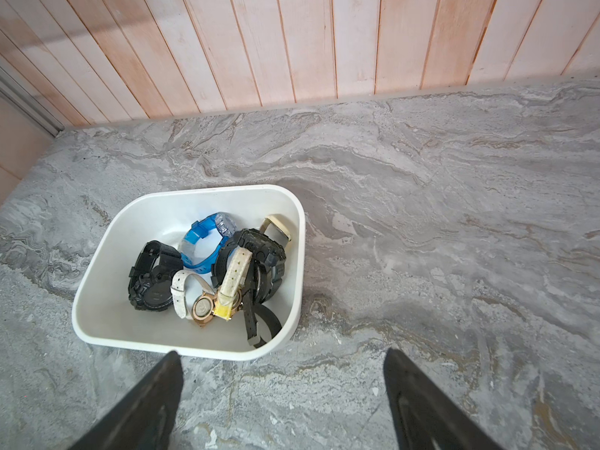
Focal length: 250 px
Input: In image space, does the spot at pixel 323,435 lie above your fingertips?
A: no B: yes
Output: A
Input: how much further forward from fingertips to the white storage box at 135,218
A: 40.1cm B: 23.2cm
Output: B
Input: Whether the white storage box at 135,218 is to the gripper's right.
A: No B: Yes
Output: A
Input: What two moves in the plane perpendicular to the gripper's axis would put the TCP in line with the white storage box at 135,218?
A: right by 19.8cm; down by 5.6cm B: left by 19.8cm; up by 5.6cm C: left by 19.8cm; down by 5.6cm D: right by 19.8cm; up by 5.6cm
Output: C
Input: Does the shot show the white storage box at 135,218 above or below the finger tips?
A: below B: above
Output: B
